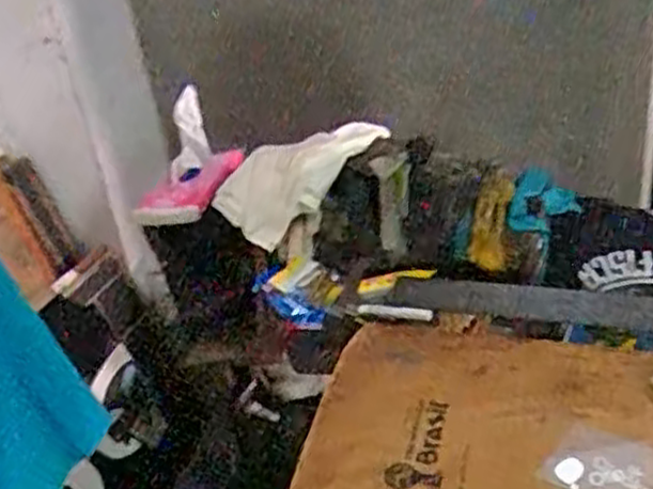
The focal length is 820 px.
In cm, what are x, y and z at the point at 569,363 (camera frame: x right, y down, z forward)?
(22.9, 11.3, 76.6)

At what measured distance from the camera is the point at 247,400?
144.5 cm

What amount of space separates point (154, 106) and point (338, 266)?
2.054ft

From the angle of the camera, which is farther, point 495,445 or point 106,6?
point 106,6

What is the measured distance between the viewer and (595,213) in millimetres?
991

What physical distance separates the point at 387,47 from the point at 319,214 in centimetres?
37.7

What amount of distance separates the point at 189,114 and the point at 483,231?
42.5 cm

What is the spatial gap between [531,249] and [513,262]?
30mm

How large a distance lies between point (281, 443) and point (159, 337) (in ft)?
1.03

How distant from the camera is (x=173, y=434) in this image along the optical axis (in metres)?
1.52

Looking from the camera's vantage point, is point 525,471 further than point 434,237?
No

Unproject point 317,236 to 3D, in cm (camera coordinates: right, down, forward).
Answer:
(-1.1, -1.0, 106.8)

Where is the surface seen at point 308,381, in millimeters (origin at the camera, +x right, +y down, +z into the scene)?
(-31, 236, 1406)

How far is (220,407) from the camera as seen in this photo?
1474 millimetres

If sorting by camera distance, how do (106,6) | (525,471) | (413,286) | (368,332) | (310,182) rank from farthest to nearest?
(106,6)
(310,182)
(413,286)
(368,332)
(525,471)

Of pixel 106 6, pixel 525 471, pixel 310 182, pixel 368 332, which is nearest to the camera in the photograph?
pixel 525 471

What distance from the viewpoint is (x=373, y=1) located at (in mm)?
1211

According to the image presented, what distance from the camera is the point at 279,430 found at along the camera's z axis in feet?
4.64

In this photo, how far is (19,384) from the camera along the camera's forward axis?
348mm

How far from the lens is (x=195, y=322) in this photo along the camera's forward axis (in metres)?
1.19

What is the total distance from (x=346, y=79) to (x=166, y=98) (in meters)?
0.40

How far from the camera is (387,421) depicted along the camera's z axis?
0.75 meters

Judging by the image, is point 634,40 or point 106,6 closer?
point 634,40
